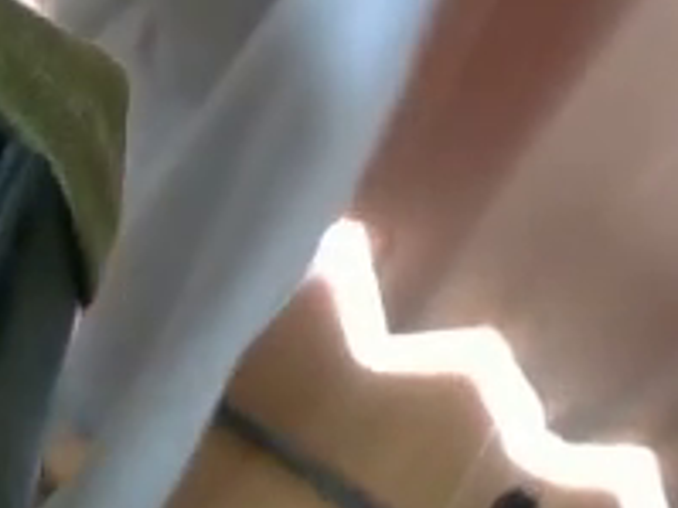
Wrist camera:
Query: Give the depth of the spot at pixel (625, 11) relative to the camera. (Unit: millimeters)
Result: Approx. 747 millimeters
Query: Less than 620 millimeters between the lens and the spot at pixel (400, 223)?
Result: No
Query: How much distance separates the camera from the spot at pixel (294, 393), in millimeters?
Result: Approx. 1085 millimeters
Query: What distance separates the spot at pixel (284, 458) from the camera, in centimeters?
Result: Approx. 105.8 centimeters
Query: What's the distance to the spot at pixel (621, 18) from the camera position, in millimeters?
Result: Approx. 753 millimeters
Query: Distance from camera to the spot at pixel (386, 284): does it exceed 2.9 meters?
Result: No
